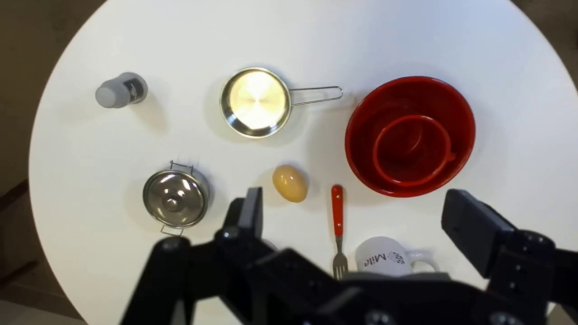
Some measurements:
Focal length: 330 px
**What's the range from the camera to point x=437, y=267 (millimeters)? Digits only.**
541

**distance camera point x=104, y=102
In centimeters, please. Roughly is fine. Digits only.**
41

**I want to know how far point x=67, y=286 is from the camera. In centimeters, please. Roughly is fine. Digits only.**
63

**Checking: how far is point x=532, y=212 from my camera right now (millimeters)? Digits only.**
501

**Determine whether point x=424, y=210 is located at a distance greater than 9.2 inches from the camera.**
Yes.

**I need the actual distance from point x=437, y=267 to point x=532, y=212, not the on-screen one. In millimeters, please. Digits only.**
163

